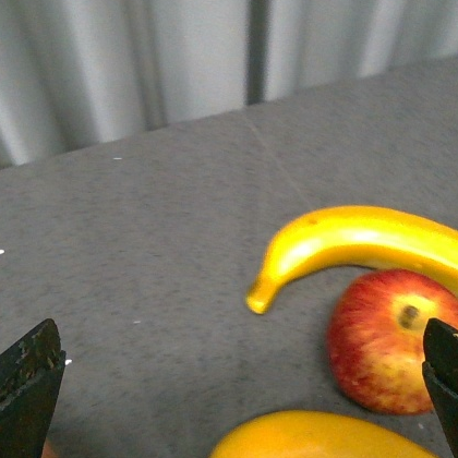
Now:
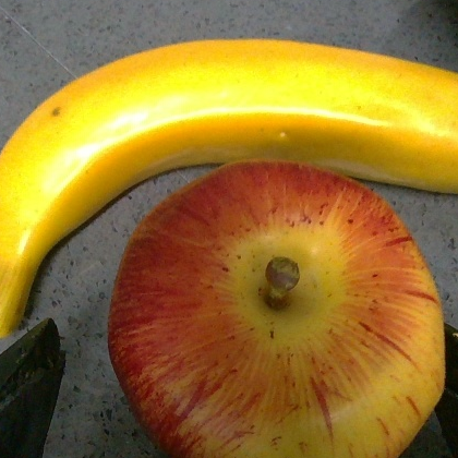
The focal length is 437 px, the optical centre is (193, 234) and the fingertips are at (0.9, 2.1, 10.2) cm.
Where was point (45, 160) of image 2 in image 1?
[302, 241]
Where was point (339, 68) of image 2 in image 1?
[457, 242]
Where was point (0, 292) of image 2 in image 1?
[264, 293]
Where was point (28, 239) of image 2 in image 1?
[283, 274]
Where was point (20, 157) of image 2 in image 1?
[290, 237]
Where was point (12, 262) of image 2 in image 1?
[272, 281]
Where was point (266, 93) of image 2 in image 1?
[417, 243]
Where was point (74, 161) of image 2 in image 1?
[317, 246]
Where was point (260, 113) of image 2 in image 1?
[411, 251]
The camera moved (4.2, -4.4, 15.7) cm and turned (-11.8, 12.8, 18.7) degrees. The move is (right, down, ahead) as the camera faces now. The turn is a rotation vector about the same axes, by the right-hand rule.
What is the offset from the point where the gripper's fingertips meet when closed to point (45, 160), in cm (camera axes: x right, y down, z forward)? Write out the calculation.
Same point in image 1: (302, 241)
Lens distortion: small
Without the rotation = (302, 241) rotated by (11.8, -12.8, -18.7) degrees = (187, 133)
Disparity in x = 187 - 45 = 142 px
Pixels from centre = 187 - 193 = -6 px
Depth = (focal length · move right - pixels from centre · move ahead) / disparity = (437 · 4.2 - (-6) · 15.7) / 142 = (1835.4 - (-94.2)) / 142 = 1929.6 / 142 = 13.6 cm
Right of the camera = (x - centre x) · depth / focal length = (45 - 193) · 13.6 / 437 = -4.6 cm
Down from the camera = (y - centre y) · depth / focal length = (160 - 234) · 13.6 / 437 = -2.3 cm
From the fingertips = (right, down, depth) - fingertips = (-4.6, -2.3, 13.6) - (0.9, 2.1, 10.2) = (-5.5, -4.4, 3.4) cm
Between the fingers? no
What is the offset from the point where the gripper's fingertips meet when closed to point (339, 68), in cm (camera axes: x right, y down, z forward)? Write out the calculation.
Same point in image 1: (457, 242)
Lens distortion: small
Without the rotation = (457, 242) rotated by (11.8, -12.8, -18.7) degrees = (321, 91)
Disparity in y = 91 - 68 = 23 px
Pixels from centre = 91 - 234 = -143 px
Depth = (focal length · move down - pixels from centre · move ahead) / disparity = (437 · (-4.4) - (-143) · 15.7) / 23 = (-1922.8 - (-2245.1)) / 23 = 322.3 / 23 = 14.0 cm
Right of the camera = (x - centre x) · depth / focal length = (339 - 193) · 14.0 / 437 = 4.7 cm
Down from the camera = (y - centre y) · depth / focal length = (68 - 234) · 14.0 / 437 = -5.3 cm
From the fingertips = (right, down, depth) - fingertips = (4.7, -5.3, 14.0) - (0.9, 2.1, 10.2) = (3.8, -7.4, 3.8) cm
Between the fingers? no
